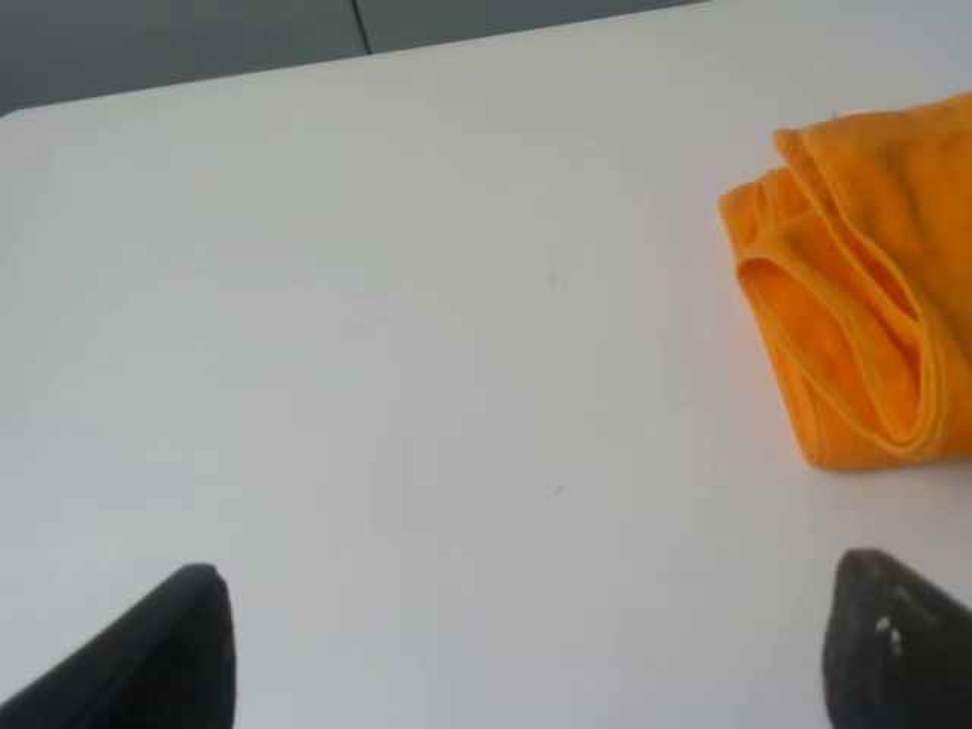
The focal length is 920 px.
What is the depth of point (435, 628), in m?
0.46
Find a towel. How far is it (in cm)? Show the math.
Position in the image: (852, 239)
Edges: (845, 117), (845, 468)
Size in the image = 468 − 117 = 351 px
Physical size ≈ 18.5 cm
Depth = focal length × physical size / size in the image = 920 × 18.5 / 351 = 48.5 cm
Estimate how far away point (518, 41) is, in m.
0.59
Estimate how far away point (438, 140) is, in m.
0.57
